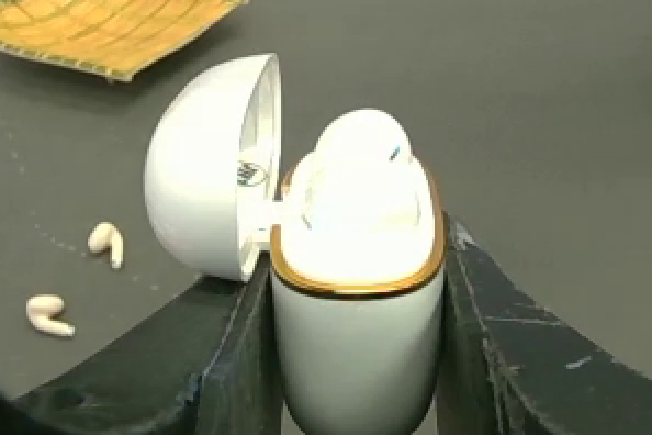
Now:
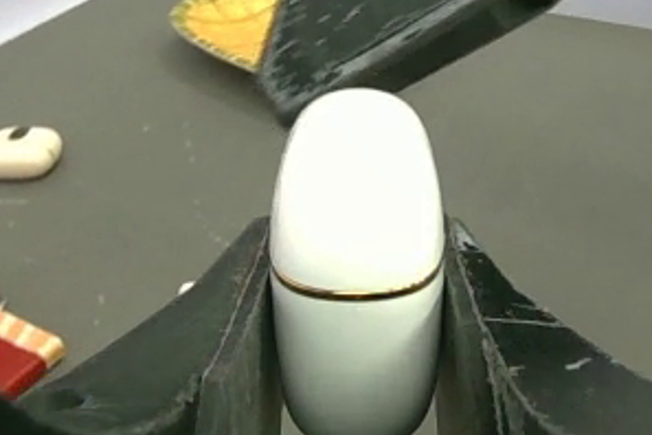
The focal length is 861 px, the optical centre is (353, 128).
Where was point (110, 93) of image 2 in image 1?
out of view
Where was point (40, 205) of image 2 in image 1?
out of view
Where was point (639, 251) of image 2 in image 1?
[483, 158]
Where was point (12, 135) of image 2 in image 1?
out of view
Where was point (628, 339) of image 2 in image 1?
[485, 245]
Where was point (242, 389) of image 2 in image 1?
on the gripper
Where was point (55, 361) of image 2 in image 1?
out of view
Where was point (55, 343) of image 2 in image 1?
out of view
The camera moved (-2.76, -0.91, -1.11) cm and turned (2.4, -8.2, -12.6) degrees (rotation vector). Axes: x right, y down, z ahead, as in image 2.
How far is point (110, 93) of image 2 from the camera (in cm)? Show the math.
In image 1: out of view, so can't triangulate
Estimated depth: about 69.1 cm
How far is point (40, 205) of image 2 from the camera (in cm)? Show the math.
In image 1: out of view, so can't triangulate
Estimated depth: about 56.2 cm
